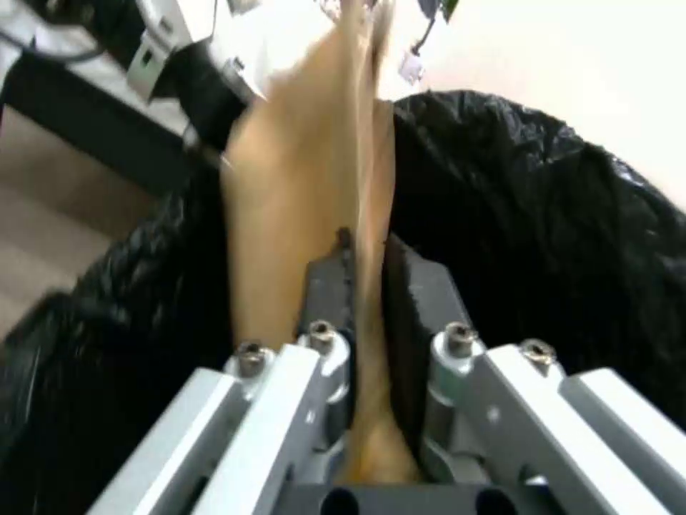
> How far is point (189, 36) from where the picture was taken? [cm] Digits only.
17.8
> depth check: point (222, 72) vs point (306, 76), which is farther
point (222, 72)
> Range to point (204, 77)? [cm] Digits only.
18.5
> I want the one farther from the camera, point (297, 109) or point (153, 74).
point (153, 74)
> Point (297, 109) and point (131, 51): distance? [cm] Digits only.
10.4
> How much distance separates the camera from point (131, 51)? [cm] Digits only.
18.4
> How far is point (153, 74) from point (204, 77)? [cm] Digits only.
2.8
